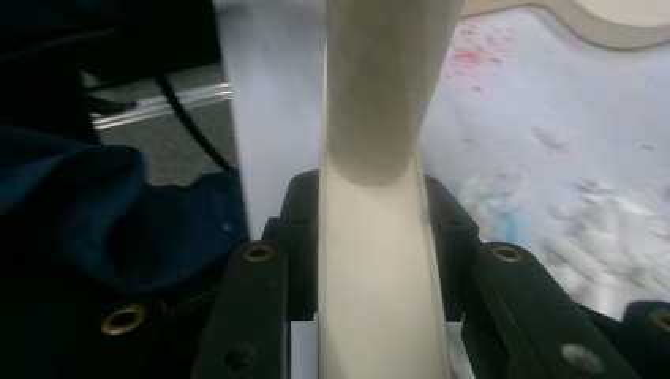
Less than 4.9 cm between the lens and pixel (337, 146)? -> no
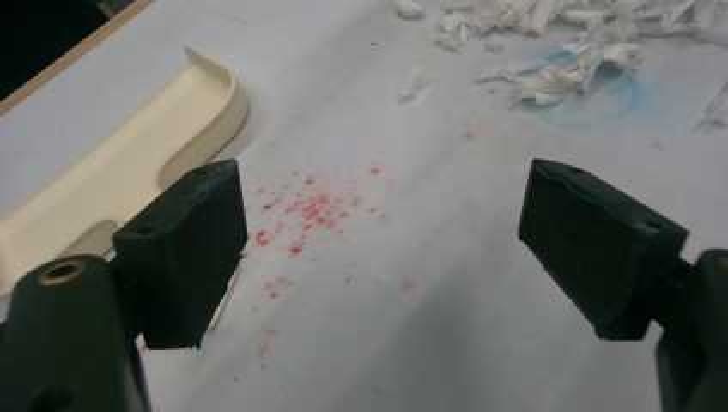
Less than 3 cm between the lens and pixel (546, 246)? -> no
